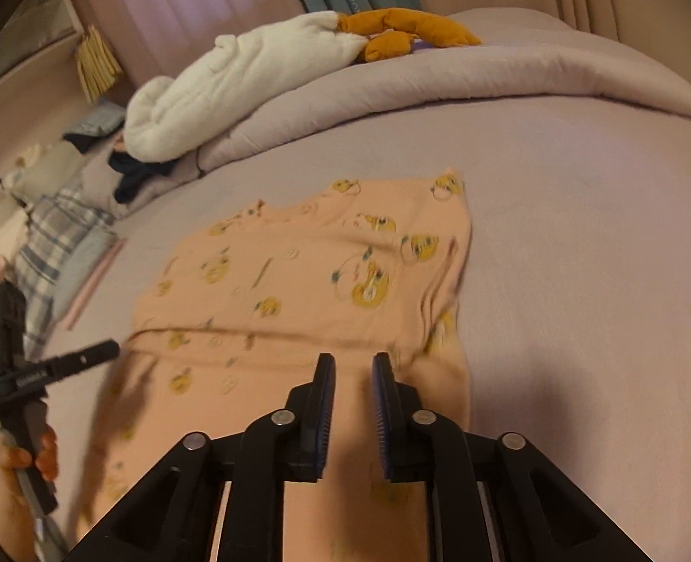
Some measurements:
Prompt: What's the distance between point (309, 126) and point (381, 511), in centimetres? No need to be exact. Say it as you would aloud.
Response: Fifty centimetres

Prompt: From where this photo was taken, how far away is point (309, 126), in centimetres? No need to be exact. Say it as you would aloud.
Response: Forty-four centimetres

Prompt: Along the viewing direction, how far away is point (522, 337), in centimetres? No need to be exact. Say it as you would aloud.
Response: Fourteen centimetres

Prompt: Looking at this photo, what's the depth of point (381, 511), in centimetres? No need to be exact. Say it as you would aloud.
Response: Eleven centimetres

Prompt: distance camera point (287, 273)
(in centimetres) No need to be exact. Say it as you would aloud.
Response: Twenty-four centimetres

